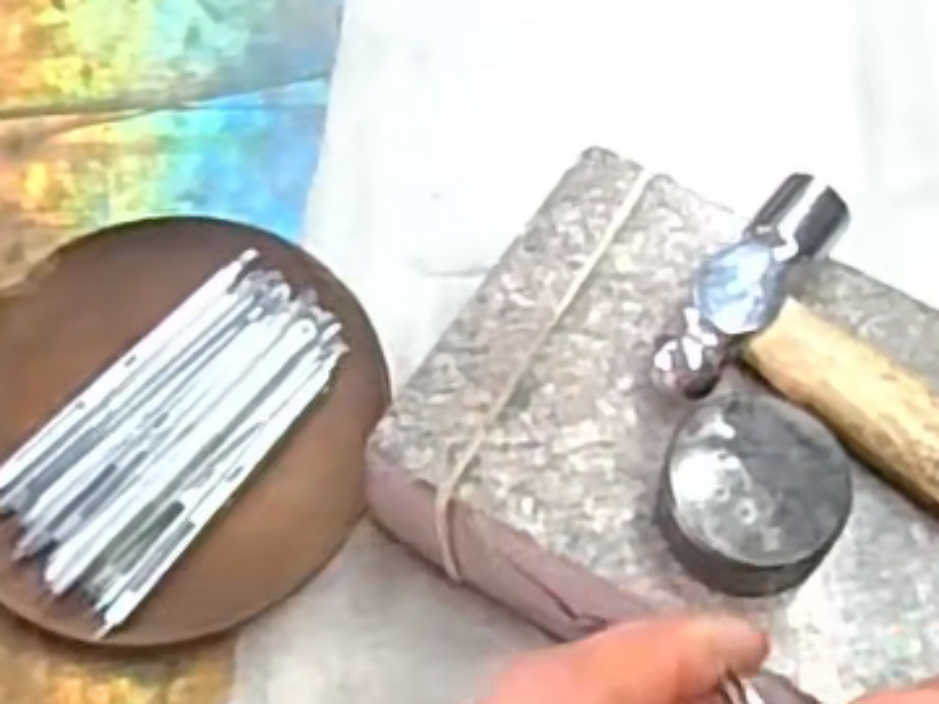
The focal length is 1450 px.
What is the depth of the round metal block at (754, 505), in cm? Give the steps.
Edge pixels: (751, 389), (751, 598)
True size ≈ 4.4 cm
Apparent size = 598 − 389 = 209 px
Depth = focal length × true size ÷ apparent size = 1450 × 4.4 ÷ 209 = 30.5 cm
